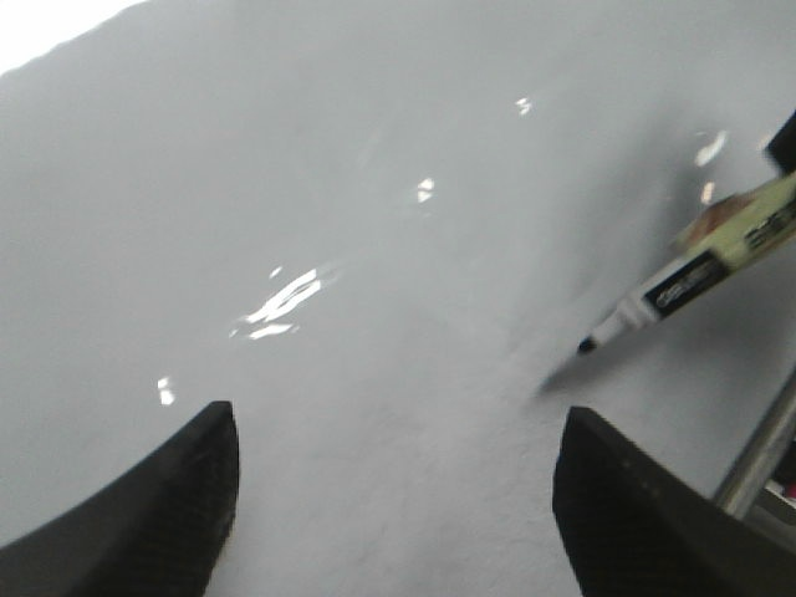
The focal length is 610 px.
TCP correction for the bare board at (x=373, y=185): 0.7 cm left, then 2.2 cm up
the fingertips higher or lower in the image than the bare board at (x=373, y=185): lower
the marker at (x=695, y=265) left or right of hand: right
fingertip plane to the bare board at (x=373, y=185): 12.9 cm
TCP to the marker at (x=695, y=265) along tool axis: 10.0 cm
